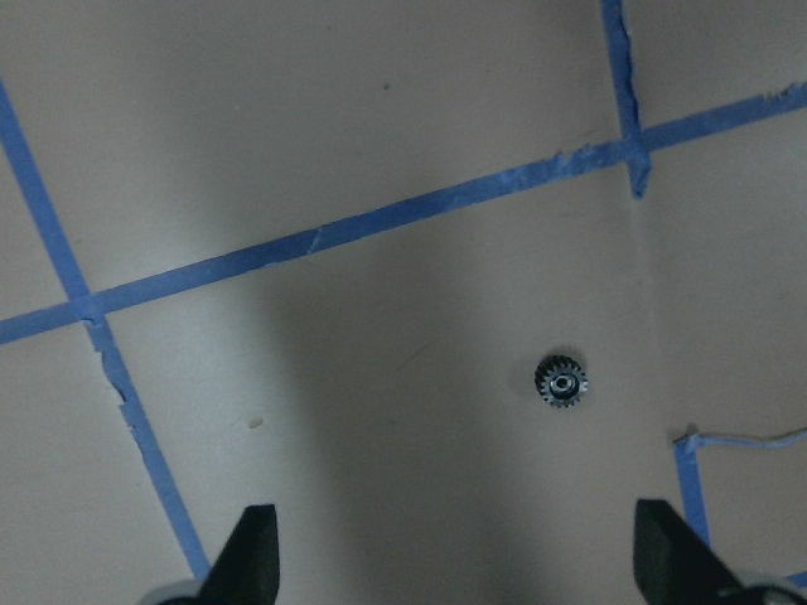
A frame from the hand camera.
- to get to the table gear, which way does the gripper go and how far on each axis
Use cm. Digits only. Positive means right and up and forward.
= +5.5, +1.4, +9.4
